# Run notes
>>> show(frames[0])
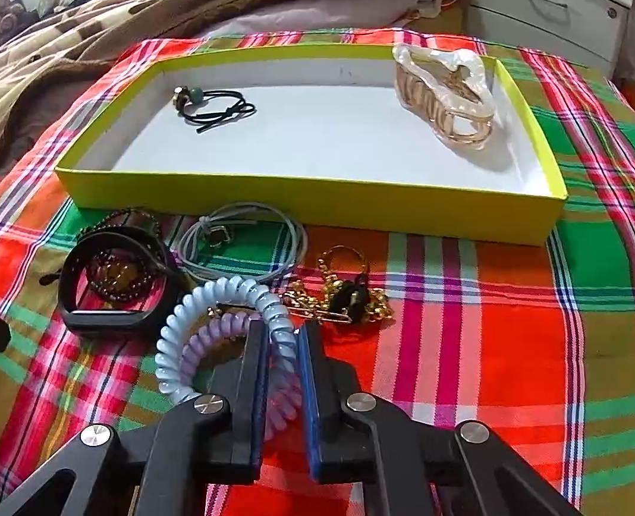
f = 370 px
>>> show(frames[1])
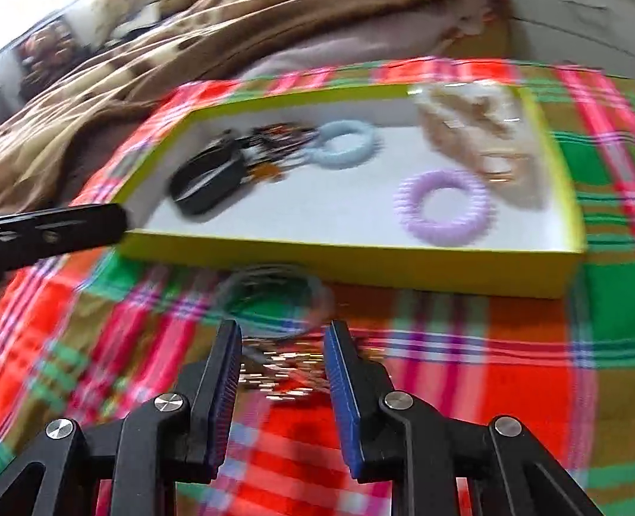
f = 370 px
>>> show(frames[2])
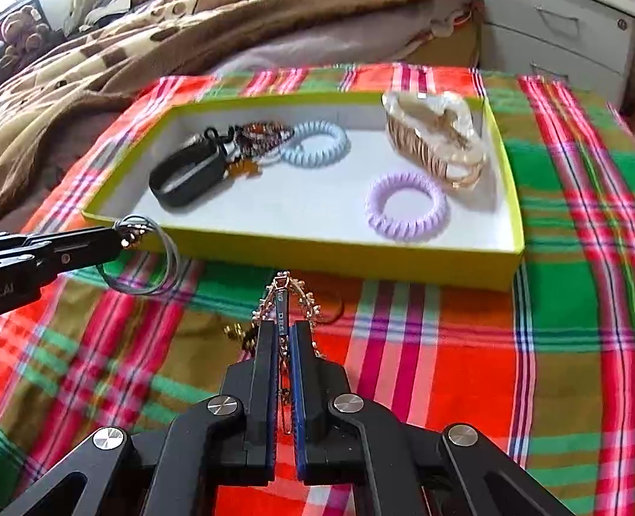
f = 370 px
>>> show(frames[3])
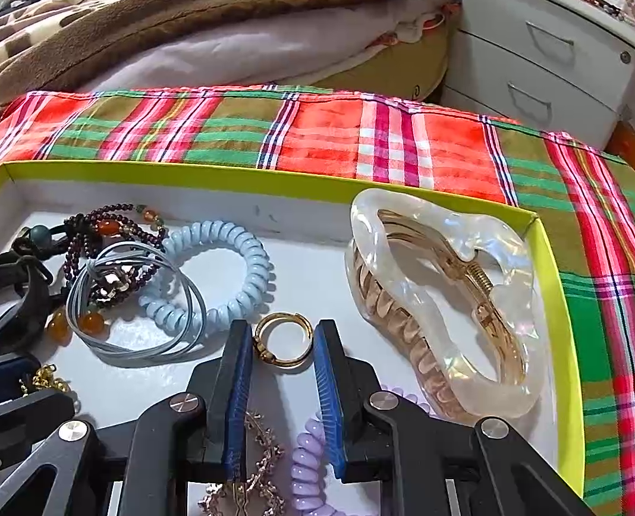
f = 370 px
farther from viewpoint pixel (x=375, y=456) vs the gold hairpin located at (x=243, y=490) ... The gold hairpin located at (x=243, y=490).
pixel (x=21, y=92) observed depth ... 12 inches.
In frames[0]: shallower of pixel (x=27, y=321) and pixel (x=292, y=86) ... Pixel (x=27, y=321).
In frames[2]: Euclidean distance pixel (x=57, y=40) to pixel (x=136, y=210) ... 86 inches.
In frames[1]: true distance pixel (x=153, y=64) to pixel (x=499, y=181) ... 33 inches.
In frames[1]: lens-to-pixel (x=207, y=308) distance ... 7 inches.
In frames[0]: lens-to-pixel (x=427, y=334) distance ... 6 inches.
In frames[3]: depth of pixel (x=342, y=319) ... 5 inches.
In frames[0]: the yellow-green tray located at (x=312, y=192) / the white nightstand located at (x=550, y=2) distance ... 32 inches.
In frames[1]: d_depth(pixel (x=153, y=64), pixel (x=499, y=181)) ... 21 inches.
